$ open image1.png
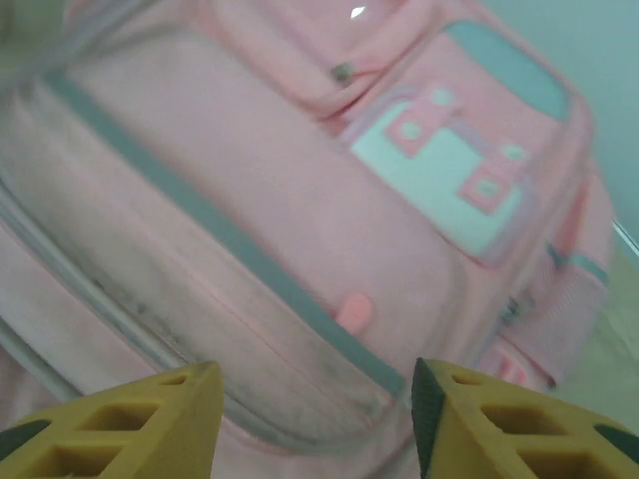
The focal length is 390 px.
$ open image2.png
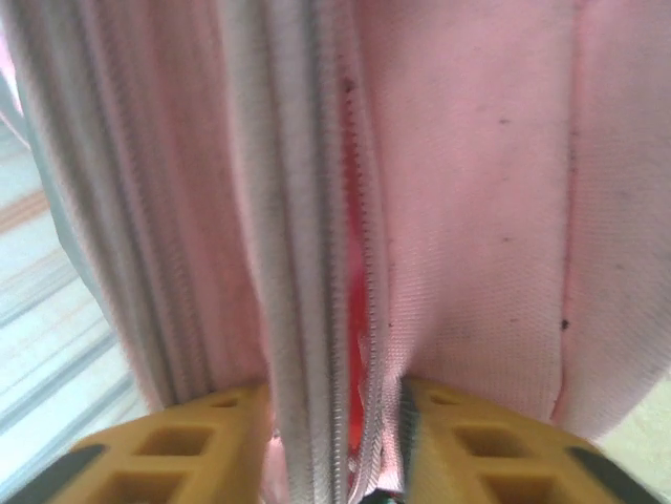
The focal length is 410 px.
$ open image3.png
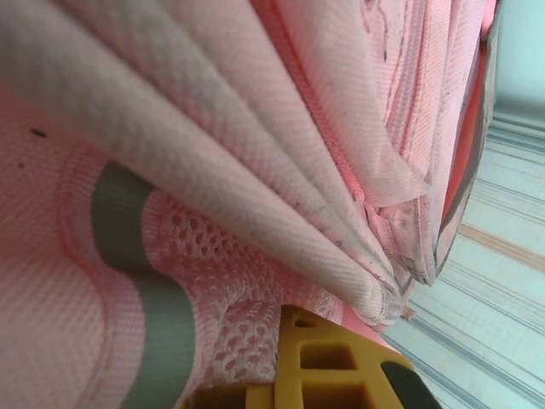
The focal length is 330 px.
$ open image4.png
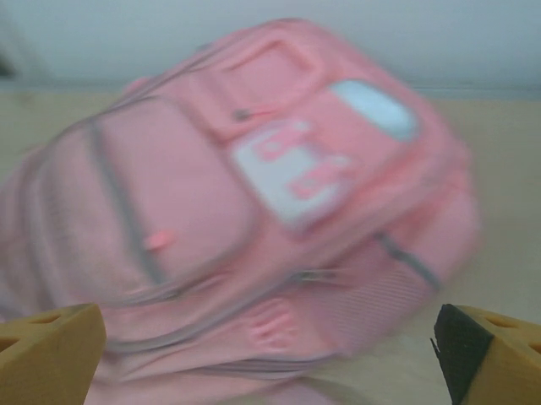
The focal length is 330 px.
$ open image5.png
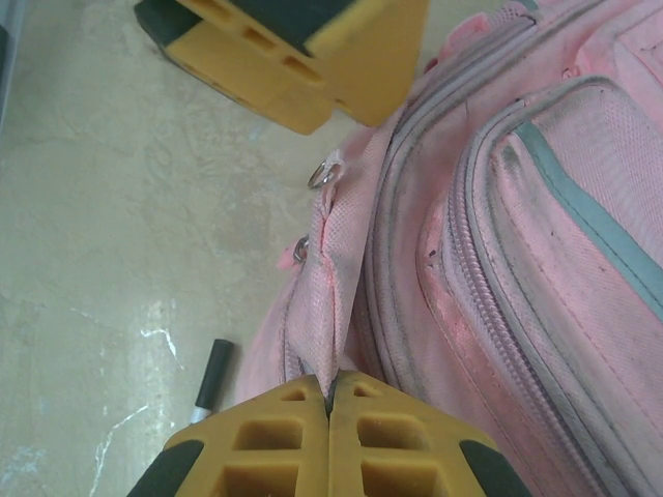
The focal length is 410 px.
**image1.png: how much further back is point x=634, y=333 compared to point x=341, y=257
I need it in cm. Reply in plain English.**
About 11.2 centimetres.

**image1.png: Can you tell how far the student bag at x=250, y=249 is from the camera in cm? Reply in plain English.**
I'd estimate 18.1 centimetres.

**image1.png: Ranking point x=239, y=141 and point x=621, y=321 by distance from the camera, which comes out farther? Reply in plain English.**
Point x=621, y=321, by depth.

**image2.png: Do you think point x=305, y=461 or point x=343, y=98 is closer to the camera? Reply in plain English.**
Point x=343, y=98 is nearer.

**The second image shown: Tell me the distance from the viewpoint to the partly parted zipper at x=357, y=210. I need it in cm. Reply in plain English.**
Close to 7.7 centimetres.

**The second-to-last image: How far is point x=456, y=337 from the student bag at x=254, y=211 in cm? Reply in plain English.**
They're about 19.9 centimetres apart.

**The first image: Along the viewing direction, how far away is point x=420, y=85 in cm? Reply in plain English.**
Looks like 25.8 centimetres.

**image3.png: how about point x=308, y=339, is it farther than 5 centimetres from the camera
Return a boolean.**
True

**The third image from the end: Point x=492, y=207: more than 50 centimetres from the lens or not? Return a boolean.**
True

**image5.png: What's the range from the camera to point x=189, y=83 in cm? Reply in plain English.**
I'd say 35.6 centimetres.

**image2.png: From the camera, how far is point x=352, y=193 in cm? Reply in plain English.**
About 7.5 centimetres from the camera.

